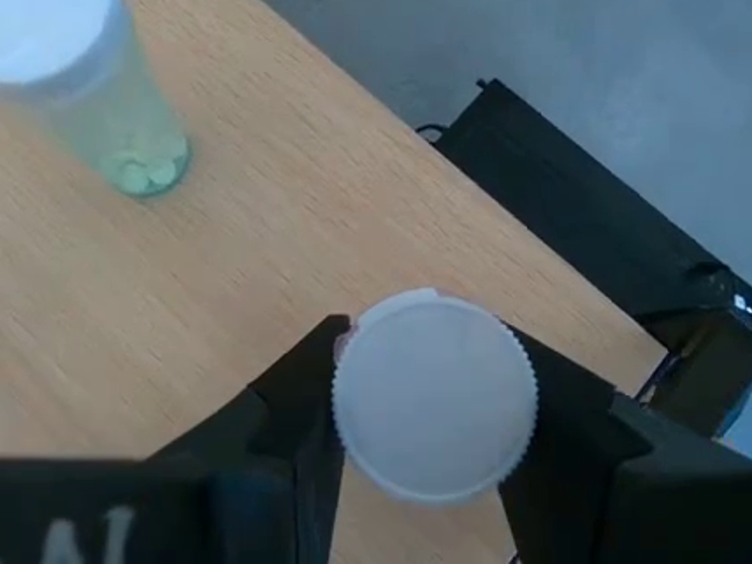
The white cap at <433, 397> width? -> 2.7 cm
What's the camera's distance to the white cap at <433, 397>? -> 7.4 cm
